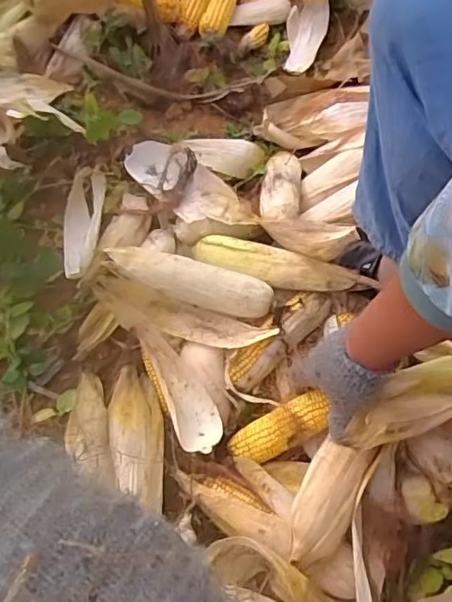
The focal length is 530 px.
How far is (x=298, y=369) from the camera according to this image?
60.5 centimetres

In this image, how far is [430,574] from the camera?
612 millimetres

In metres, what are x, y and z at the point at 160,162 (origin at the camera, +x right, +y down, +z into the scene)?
(-0.100, -0.214, 0.826)

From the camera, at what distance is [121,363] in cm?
71.2

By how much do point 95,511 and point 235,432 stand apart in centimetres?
56.8

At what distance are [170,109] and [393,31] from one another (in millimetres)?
644

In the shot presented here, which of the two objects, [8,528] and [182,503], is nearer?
[8,528]

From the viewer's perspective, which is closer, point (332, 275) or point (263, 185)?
point (332, 275)

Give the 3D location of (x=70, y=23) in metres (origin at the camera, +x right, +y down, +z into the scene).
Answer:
(-0.273, -0.486, 0.945)

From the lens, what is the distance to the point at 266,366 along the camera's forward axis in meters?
0.681

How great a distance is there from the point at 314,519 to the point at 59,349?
0.373 metres

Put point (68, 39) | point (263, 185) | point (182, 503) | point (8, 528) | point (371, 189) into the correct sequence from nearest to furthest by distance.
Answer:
1. point (8, 528)
2. point (371, 189)
3. point (182, 503)
4. point (263, 185)
5. point (68, 39)

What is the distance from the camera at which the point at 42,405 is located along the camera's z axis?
2.182 ft

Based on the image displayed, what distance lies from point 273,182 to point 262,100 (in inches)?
10.63

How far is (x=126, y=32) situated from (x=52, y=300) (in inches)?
22.12

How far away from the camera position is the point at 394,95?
0.419m

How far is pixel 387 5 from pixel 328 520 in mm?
481

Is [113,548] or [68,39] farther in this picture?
[68,39]

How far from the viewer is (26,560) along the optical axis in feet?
0.352

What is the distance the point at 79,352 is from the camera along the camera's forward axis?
0.682 m

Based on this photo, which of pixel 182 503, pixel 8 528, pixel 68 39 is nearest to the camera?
pixel 8 528

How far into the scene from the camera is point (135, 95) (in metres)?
0.946

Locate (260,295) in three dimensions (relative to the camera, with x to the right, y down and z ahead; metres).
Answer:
(0.045, -0.007, 0.693)
